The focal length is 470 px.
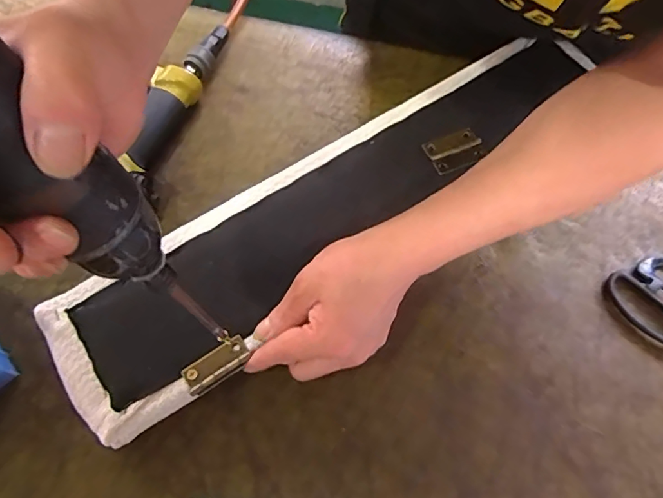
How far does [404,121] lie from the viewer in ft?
1.466

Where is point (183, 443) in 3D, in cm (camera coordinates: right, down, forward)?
(-11.4, 15.0, 36.1)

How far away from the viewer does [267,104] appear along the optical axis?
0.504 meters

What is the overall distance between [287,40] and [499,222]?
35.4 centimetres

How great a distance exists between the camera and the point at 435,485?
351 mm

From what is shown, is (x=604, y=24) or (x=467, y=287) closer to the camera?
(x=604, y=24)

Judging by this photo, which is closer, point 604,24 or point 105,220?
point 105,220

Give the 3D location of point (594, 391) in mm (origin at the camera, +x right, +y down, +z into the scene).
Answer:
(214, 116, 381)

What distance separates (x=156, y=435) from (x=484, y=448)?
0.252m

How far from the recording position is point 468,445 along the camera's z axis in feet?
1.180

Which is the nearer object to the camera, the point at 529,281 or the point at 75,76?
the point at 75,76

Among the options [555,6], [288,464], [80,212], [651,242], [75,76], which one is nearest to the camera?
[75,76]

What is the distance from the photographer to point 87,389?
1.126 ft

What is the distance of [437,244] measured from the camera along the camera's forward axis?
327 mm

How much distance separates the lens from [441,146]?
0.433m

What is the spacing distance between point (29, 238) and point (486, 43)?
462 millimetres

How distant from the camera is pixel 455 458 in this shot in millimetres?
357

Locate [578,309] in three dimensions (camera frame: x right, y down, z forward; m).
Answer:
(0.216, 0.053, 0.409)

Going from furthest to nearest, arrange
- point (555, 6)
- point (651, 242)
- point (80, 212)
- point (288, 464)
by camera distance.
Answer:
point (651, 242), point (288, 464), point (555, 6), point (80, 212)

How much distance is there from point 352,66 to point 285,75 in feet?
0.249

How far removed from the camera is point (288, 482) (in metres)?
0.349

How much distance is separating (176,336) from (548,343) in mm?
304

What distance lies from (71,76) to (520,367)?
0.368 m
